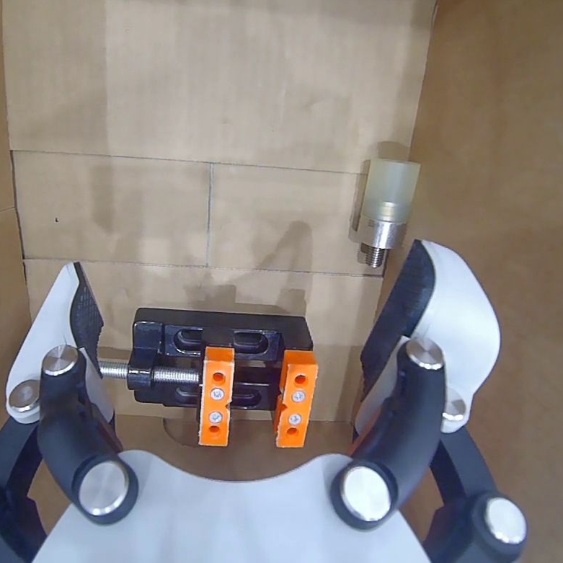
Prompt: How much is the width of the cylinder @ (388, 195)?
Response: 0.024 m.

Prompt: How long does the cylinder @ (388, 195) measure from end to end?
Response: 0.060 m.

